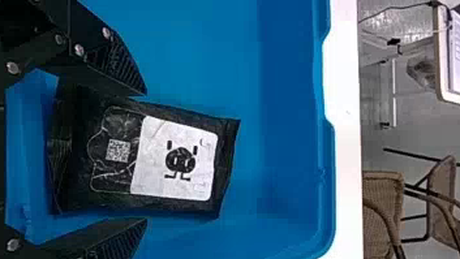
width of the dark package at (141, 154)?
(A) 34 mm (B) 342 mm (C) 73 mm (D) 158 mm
C
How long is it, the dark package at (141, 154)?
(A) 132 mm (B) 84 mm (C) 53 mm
A
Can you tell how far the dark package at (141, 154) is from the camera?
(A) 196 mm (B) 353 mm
A
